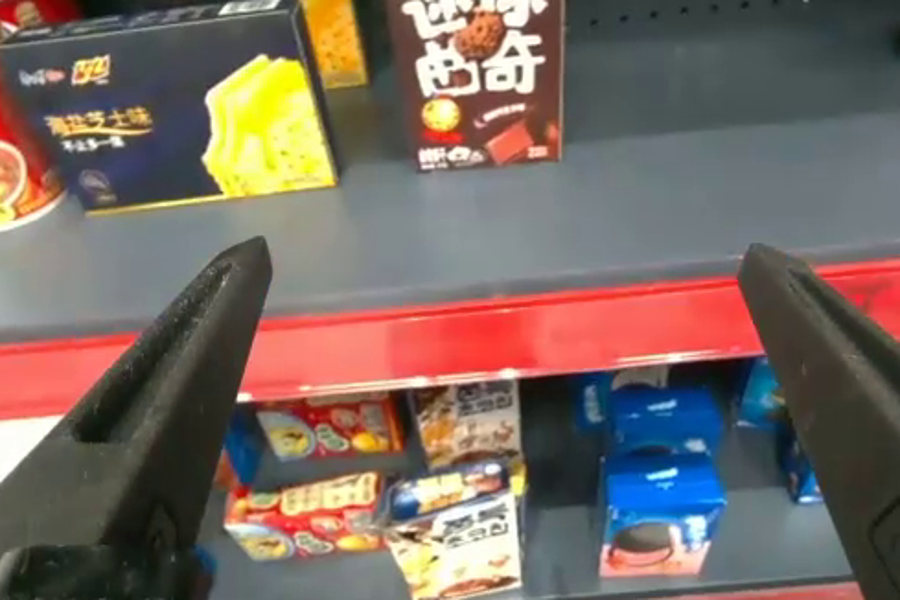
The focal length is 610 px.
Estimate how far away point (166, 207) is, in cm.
36.3
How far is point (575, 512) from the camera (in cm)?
62.4
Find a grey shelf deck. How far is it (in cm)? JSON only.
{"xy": [759, 133], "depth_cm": 37.5}
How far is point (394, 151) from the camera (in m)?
0.387
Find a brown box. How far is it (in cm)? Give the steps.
Pixel: (477, 4)
Edge pixels: (398, 63), (562, 63)
Size in the image = 562 − 398 = 164 px
Physical size ≈ 8.7 cm
Distance from the camera = focal length × physical size ÷ size in the image = 610 × 8.7 ÷ 164 = 32.4 cm
